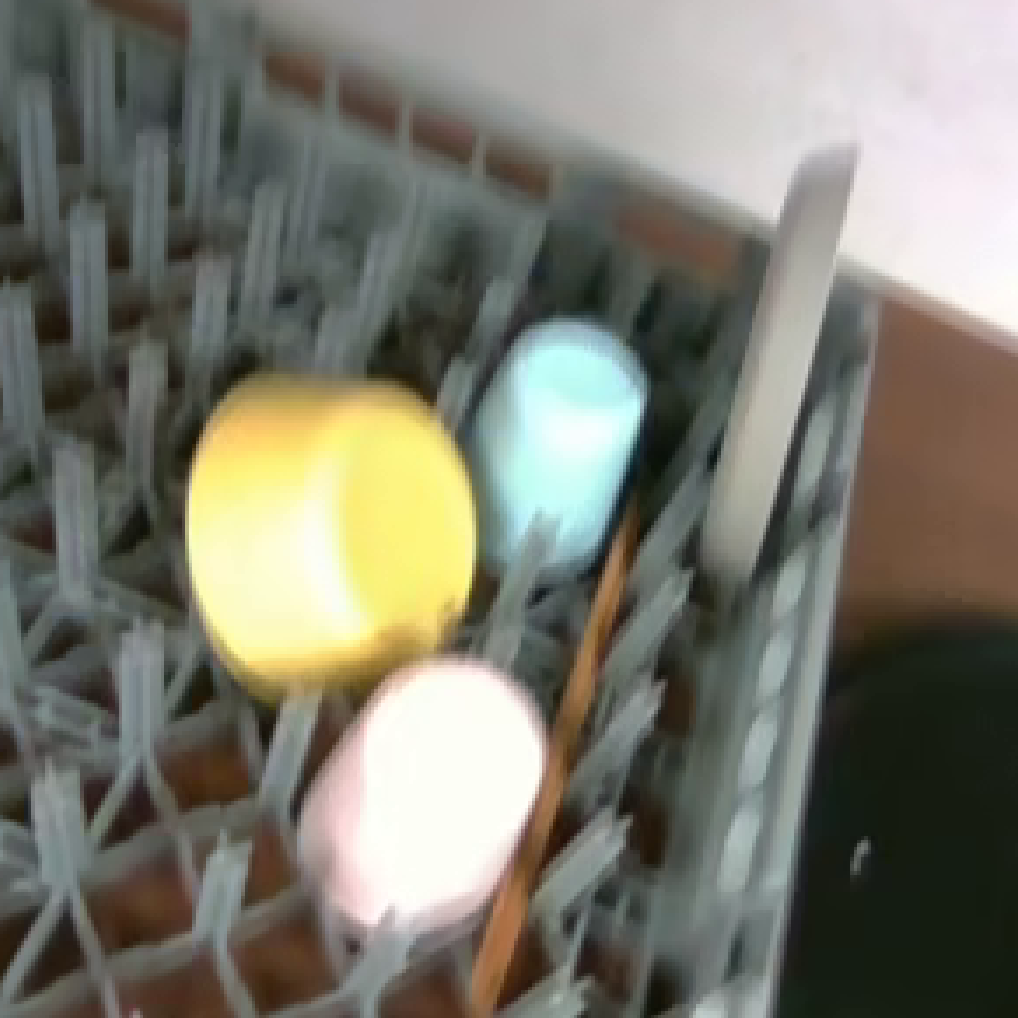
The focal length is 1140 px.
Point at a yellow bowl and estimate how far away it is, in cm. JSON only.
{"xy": [330, 488], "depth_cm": 36.4}
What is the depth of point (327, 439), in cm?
36.8
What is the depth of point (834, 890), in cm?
47.6
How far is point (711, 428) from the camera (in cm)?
49.8
